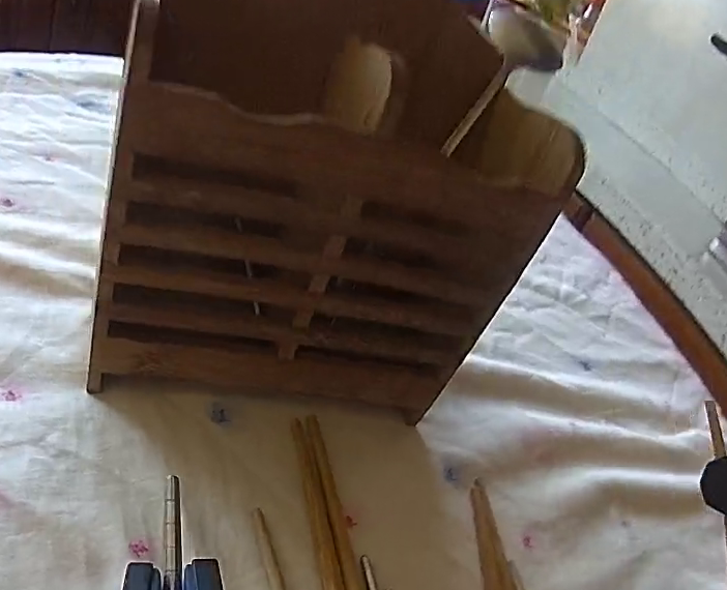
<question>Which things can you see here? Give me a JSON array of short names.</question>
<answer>["wooden utensil holder", "spoon", "chopsticks", "tablecloth"]</answer>
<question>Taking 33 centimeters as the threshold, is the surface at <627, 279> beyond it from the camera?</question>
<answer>yes</answer>
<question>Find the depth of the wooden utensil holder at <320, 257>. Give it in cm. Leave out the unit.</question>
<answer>20.2</answer>
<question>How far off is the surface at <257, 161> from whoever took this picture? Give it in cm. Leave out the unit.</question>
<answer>17.5</answer>
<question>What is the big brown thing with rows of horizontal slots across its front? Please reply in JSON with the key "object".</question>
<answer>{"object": "wooden utensil holder"}</answer>
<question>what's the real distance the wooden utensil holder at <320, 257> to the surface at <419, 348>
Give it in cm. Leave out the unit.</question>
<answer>6.2</answer>
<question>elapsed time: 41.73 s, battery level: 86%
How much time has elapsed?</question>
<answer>41.73 s</answer>
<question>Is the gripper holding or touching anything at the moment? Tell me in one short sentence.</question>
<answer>I can't tell for sure, but no object is clearly seen held in the gripper.</answer>
